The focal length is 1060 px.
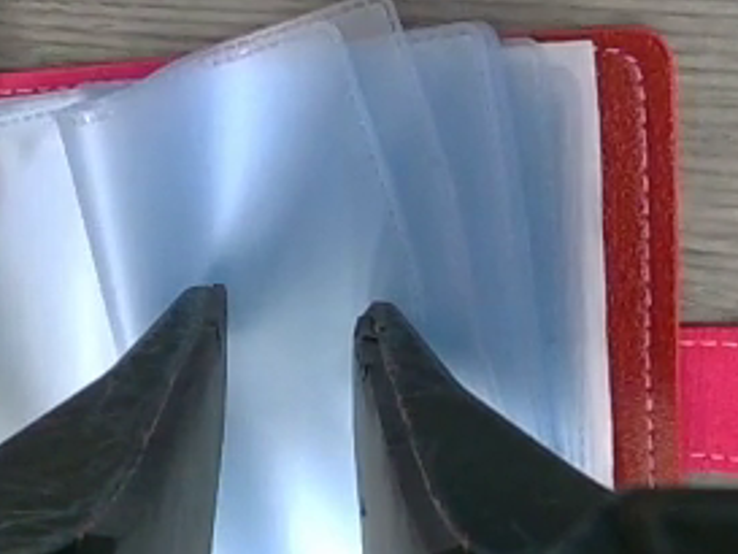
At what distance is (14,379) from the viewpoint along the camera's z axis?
16.6 centimetres

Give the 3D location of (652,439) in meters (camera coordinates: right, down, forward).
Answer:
(0.038, 0.022, 0.148)

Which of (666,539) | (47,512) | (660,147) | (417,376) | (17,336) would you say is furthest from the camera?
(17,336)

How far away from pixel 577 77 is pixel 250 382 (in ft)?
0.209

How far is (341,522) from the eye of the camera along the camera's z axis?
0.161 metres

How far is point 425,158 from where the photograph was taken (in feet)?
0.463

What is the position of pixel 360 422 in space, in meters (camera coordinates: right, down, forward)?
(-0.001, 0.017, 0.127)

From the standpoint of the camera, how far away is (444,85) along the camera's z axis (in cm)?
13.9

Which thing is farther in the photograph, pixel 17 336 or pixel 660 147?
pixel 17 336

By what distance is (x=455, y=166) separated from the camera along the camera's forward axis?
14.1 centimetres

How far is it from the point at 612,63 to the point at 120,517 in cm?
8.9

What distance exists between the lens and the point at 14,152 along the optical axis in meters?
0.156

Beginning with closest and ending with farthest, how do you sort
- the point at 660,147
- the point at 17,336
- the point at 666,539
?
the point at 666,539, the point at 660,147, the point at 17,336

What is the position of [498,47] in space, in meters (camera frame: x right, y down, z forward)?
(0.017, -0.030, 0.137)

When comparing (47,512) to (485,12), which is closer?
(47,512)

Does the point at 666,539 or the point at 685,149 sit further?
the point at 685,149

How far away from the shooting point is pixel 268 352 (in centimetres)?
15.4

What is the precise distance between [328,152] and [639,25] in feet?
0.143

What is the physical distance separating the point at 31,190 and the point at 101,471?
0.082 meters

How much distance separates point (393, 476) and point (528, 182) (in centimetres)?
6.1

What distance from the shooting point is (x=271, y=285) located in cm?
15.1

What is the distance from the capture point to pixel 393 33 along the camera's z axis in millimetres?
140
